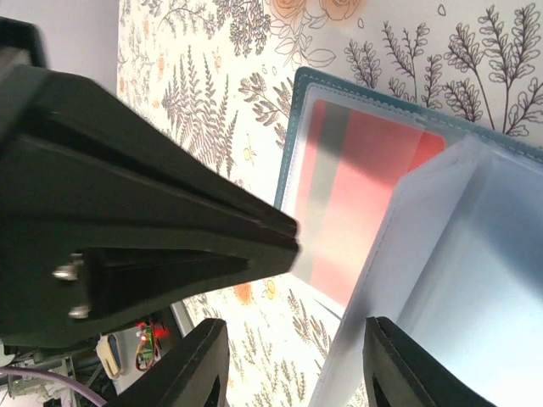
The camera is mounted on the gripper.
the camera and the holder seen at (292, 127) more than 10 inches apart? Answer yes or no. No.
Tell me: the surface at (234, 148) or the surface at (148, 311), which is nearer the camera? The surface at (148, 311).
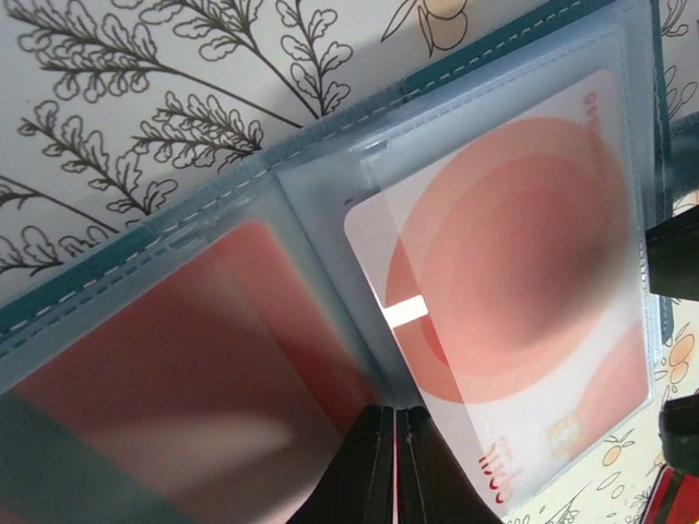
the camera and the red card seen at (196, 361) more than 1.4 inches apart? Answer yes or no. Yes.
